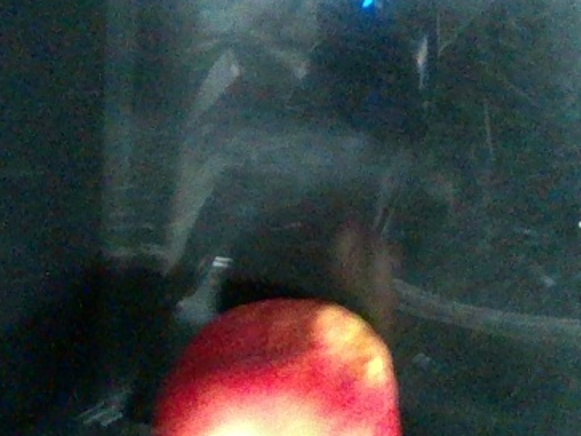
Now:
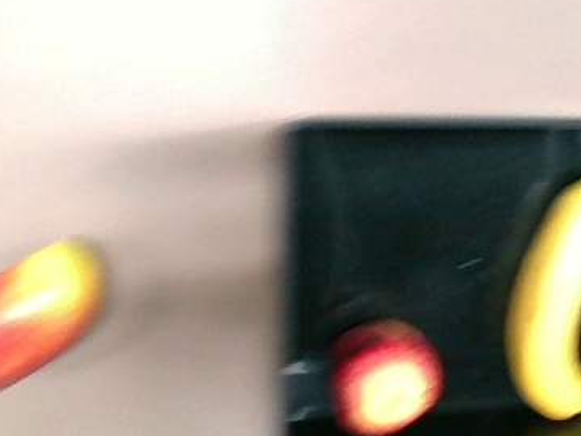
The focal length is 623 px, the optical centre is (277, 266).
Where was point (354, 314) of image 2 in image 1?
[272, 291]
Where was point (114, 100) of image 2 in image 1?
out of view
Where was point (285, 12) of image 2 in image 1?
out of view
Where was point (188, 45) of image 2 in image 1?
out of view
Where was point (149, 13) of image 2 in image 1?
out of view
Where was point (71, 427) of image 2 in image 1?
out of view
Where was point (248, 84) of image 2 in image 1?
out of view
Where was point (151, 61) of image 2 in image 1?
out of view
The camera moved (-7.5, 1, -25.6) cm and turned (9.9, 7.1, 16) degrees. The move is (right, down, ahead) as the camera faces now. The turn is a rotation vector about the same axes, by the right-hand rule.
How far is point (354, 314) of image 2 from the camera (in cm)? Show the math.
Match in image 1: (272, 291)
Lens distortion: small
Corrected for the turn = (272, 291) rotated by (-9.9, -7.1, -16) degrees = (217, 411)
Shift in x = 217 - 354 = -137 px
Pixels from centre = 217 - 277 = -60 px
Depth = (focal length · move right - pixels from centre · move ahead) / shift = (623 · (-7.5) - (-60) · (-25.6)) / (-137) = (-4672.5 - 1536) / (-137) = -6208.5 / (-137) = 45.3 cm
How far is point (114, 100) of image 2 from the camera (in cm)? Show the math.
Match in image 1: out of view, so can't triangulate
Depth by eye ≈ 38.4 cm
